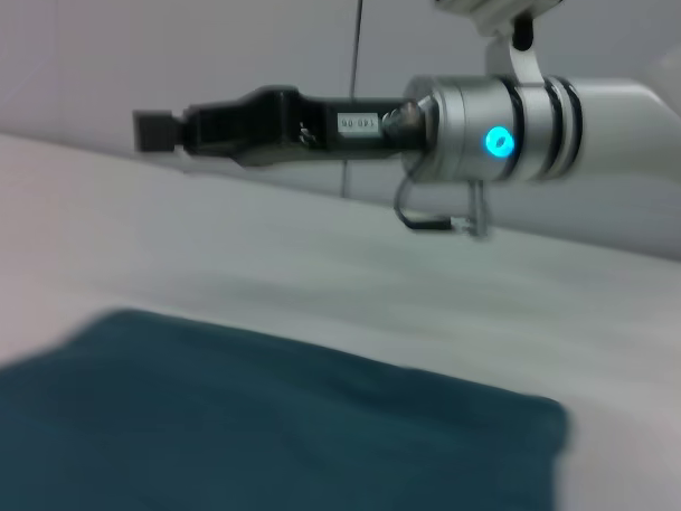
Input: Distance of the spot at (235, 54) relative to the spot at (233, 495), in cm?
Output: 59.4 cm
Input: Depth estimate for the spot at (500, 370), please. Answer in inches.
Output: Maybe 16.4 in.
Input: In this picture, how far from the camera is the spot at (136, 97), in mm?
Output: It's roughly 821 mm from the lens.
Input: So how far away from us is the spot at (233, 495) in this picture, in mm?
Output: It's 282 mm away.
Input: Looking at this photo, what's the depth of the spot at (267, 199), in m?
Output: Depth: 0.730 m.
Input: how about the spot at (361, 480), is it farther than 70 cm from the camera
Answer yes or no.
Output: no
